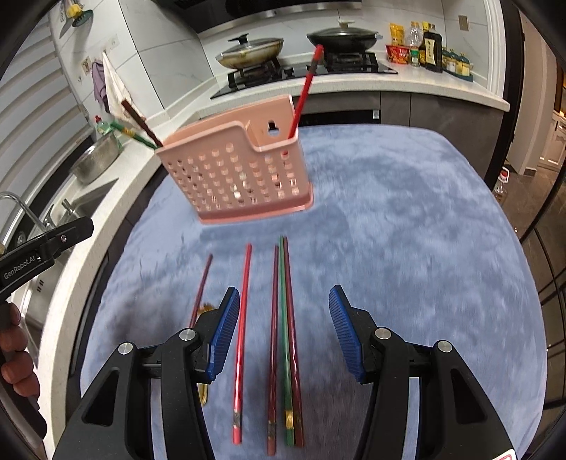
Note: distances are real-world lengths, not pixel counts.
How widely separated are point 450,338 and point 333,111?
763 mm

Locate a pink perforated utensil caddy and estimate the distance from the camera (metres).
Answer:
(241, 177), 0.263 metres

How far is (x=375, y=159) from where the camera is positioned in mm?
331

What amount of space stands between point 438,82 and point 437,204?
27.76 inches

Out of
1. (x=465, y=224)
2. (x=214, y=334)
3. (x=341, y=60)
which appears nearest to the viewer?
(x=214, y=334)

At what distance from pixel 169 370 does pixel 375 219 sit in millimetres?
260

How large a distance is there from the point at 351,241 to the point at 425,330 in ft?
0.433

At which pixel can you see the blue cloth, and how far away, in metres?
(389, 230), 0.241 metres

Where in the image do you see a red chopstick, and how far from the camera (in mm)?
(304, 92), 215 mm

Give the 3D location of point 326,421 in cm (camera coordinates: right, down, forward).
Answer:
(3.7, 16.4, 14.2)

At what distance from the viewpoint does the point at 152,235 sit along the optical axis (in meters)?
0.358

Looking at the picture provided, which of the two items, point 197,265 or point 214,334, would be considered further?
point 197,265

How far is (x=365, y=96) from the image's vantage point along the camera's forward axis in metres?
0.608

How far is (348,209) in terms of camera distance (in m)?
0.278

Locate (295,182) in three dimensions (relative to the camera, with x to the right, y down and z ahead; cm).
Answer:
(1.4, -7.1, 27.2)

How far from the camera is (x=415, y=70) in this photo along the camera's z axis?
62.6 cm

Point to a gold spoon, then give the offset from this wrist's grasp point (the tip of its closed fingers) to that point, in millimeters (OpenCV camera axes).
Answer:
(203,395), offset (-87, 130, 47)

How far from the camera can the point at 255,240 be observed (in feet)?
0.945

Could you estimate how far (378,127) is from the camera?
0.416 m

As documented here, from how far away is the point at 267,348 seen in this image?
20.0 centimetres

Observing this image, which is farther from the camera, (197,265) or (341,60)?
(341,60)
